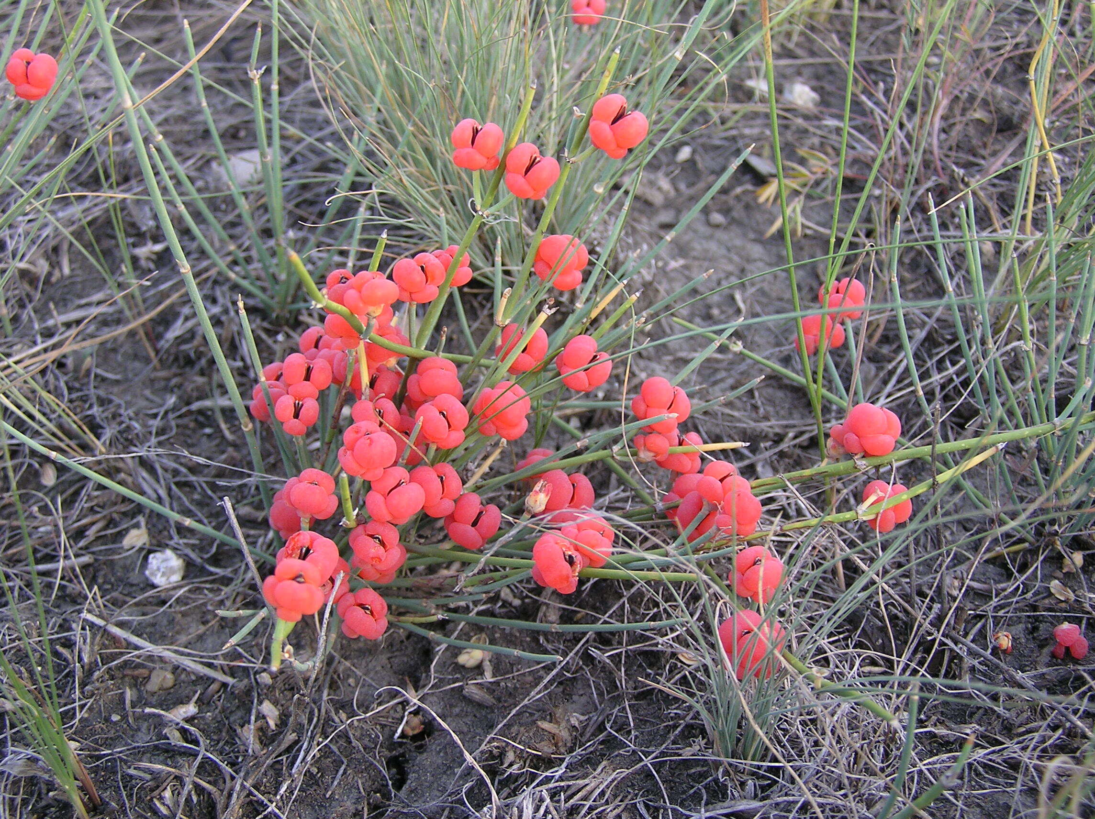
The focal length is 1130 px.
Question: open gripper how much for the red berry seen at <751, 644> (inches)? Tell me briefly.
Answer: Something like 0.4 inches.

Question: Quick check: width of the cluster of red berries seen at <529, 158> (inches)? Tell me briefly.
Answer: Around 1.2 inches across.

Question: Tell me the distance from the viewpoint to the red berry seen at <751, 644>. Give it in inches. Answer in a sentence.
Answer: It's about 7.4 inches away.

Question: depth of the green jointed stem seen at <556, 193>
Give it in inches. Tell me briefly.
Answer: Maybe 7.3 inches.

